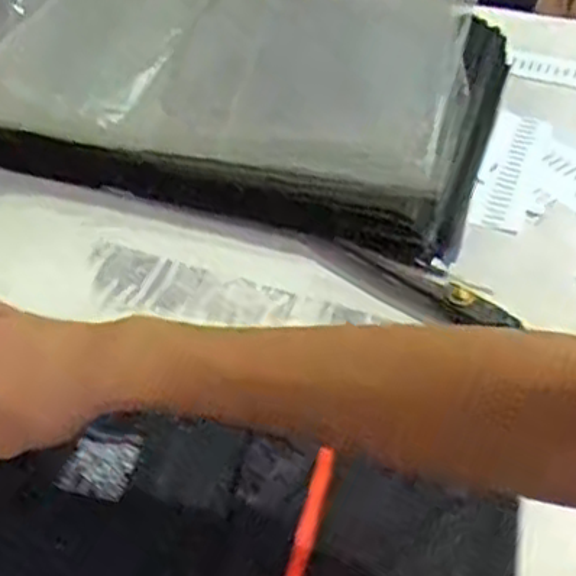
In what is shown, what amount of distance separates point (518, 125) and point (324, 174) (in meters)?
0.198

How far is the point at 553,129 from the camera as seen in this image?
2.339ft

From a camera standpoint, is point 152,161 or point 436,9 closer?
point 152,161

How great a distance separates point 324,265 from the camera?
60.5cm

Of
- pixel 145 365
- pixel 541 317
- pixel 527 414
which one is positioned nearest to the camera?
pixel 527 414

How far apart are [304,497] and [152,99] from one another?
1.092 feet

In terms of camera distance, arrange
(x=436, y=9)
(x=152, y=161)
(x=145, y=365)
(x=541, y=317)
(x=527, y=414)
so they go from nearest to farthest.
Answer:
(x=527, y=414) < (x=145, y=365) < (x=541, y=317) < (x=152, y=161) < (x=436, y=9)

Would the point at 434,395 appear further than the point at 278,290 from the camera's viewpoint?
No

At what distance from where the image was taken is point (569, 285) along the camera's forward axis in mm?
599

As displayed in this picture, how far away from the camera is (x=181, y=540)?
0.470m

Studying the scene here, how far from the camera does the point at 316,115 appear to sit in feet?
2.138

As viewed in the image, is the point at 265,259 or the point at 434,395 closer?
the point at 434,395

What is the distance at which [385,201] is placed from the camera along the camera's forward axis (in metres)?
0.607

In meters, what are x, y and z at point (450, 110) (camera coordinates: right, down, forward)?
(0.121, -0.132, 0.651)

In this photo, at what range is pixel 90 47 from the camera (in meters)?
0.690

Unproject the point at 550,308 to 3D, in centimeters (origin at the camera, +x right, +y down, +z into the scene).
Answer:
(17.4, 1.4, 57.9)

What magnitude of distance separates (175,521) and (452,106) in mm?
369

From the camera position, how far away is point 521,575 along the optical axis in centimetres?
44.0

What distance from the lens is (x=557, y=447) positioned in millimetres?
339

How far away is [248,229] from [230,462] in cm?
19.1

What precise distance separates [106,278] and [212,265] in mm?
74

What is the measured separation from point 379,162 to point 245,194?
0.322ft

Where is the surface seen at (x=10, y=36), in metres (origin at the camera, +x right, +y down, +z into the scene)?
(-0.215, -0.195, 0.676)
